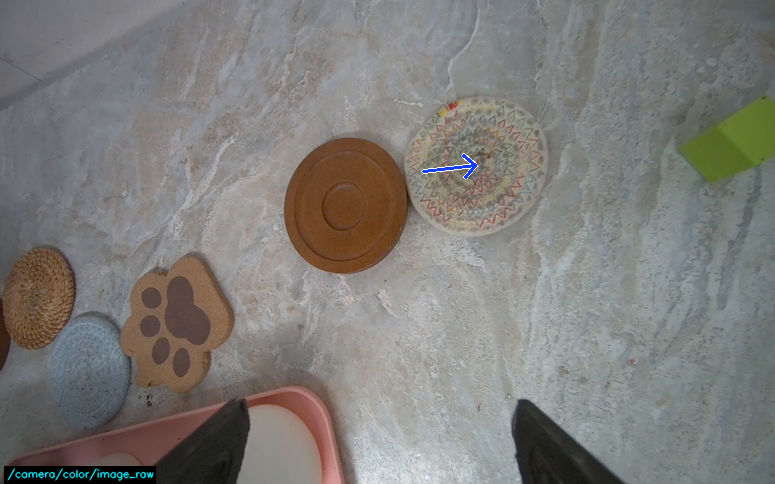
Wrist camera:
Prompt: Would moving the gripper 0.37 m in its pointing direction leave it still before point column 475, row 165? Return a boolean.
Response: false

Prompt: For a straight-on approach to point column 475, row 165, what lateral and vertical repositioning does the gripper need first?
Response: Slide 0.085 m to the right and 0.053 m up.

